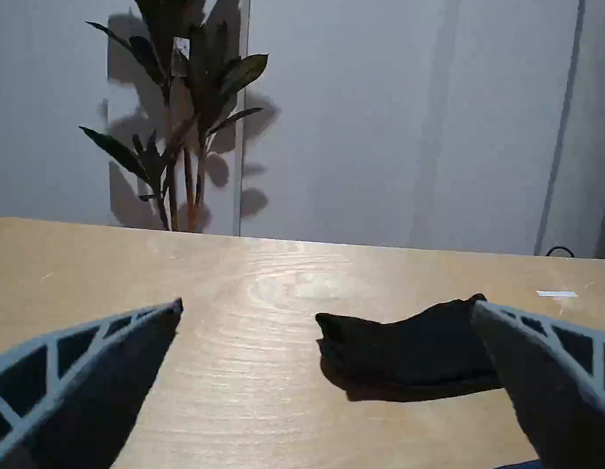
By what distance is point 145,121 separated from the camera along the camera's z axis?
5.260 ft

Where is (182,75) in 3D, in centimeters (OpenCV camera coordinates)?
(-40.9, -52.7, 140.1)

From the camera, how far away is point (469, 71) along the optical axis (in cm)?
153.1

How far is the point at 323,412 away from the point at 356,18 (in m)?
1.696

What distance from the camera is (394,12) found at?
1.624 meters

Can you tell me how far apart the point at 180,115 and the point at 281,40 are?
531mm

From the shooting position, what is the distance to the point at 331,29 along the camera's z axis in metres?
1.657

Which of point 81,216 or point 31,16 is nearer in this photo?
point 31,16

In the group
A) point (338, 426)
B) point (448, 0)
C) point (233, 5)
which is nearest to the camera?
point (338, 426)

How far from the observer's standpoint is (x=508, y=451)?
0.242 meters

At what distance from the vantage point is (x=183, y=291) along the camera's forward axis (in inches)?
15.72

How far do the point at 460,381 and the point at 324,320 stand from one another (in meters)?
0.105

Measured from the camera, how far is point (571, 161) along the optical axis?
1.839 m

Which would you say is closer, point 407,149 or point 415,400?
point 415,400

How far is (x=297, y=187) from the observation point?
189.7cm

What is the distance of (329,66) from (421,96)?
412 millimetres

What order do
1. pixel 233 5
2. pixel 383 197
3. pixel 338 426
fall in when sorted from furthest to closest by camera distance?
1. pixel 383 197
2. pixel 233 5
3. pixel 338 426

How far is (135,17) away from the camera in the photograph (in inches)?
58.08

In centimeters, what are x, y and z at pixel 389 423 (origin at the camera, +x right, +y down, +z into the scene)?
(5.3, 11.8, 26.5)

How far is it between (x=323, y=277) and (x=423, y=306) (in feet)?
0.341

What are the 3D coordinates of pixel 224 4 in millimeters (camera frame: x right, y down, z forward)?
(-286, -814, 1442)

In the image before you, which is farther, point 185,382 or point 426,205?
point 426,205

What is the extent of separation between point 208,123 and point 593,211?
1.833 metres
